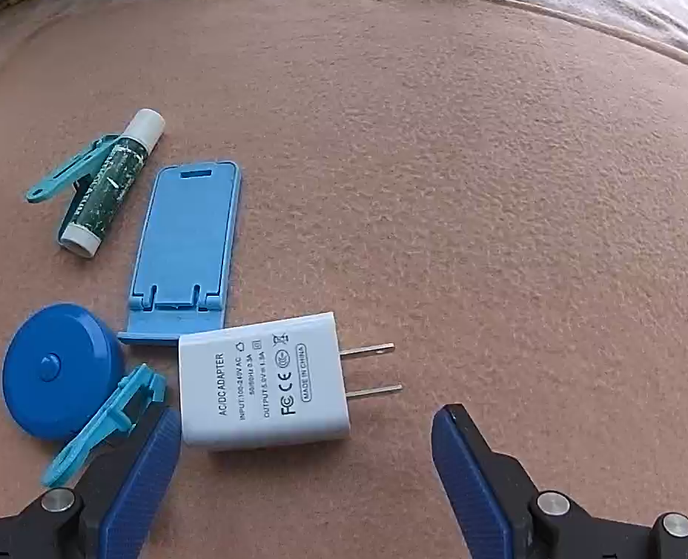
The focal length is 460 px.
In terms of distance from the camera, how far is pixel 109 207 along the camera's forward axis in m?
0.16

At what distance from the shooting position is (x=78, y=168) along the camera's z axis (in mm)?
160

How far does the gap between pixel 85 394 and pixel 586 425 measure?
167 millimetres

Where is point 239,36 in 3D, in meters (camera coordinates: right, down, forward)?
(-0.055, -0.135, 0.224)

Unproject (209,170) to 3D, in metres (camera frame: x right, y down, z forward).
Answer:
(-0.054, -0.044, 0.176)

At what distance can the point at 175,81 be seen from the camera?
209 mm

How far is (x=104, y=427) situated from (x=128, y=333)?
0.122 ft

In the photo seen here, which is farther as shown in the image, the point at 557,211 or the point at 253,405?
the point at 557,211

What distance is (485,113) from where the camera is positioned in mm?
194

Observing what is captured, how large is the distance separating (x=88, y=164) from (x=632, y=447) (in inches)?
9.30

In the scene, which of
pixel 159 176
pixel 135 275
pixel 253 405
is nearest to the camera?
pixel 253 405

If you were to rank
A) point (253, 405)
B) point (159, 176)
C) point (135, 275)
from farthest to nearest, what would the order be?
point (159, 176) > point (135, 275) > point (253, 405)

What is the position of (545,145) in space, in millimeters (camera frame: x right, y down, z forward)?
(91, -60, 186)

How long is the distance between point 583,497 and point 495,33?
0.760 ft

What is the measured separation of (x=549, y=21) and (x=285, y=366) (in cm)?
26.1

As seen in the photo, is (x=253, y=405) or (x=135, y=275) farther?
(x=135, y=275)

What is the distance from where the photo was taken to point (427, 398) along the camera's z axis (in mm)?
141

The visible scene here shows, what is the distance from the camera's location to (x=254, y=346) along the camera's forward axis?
0.12 m

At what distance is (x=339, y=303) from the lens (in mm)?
155

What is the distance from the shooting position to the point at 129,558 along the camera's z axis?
0.07m

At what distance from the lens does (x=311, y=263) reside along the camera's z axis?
0.531 ft

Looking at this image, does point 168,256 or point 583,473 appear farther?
point 168,256

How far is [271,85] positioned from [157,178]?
7.2 cm
